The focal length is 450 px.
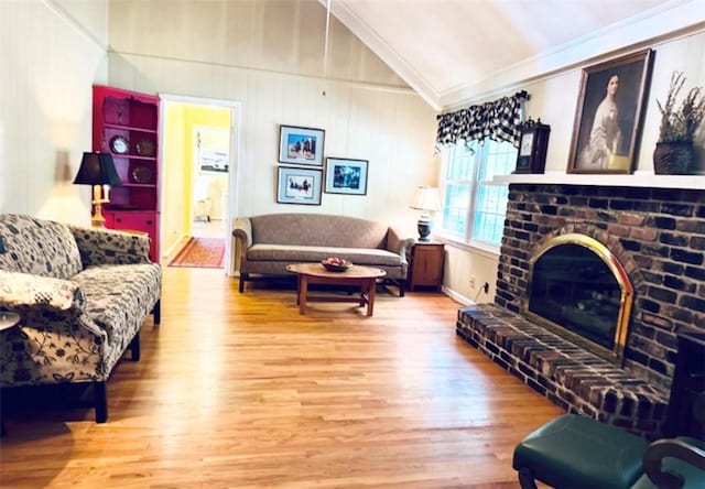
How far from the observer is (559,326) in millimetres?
3361

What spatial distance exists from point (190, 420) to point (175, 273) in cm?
347

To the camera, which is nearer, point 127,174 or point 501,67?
point 501,67

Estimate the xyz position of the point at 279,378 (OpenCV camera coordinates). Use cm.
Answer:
(-46, 84, 285)

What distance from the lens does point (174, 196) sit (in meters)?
7.14

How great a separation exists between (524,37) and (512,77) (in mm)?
460

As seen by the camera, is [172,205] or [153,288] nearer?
[153,288]

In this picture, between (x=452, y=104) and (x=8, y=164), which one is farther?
(x=452, y=104)

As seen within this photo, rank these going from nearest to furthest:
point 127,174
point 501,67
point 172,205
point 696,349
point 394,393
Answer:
point 696,349 < point 394,393 < point 501,67 < point 127,174 < point 172,205

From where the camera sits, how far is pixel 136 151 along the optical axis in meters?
5.14

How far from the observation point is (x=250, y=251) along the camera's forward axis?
4.85 meters

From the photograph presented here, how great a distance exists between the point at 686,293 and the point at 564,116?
68.8 inches

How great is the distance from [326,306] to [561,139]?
8.53 ft

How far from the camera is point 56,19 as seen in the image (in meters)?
3.65

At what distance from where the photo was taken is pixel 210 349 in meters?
3.22

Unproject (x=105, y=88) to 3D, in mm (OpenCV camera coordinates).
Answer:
(-2534, -1597, 4648)

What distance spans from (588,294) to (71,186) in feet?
14.5

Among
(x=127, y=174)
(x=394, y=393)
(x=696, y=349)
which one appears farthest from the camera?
(x=127, y=174)

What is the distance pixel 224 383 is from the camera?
2723 mm

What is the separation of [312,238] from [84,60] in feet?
9.63

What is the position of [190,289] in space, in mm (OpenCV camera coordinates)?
(-1720, 472, 4801)

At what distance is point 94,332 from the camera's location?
2154 mm

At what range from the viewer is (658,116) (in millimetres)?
2779
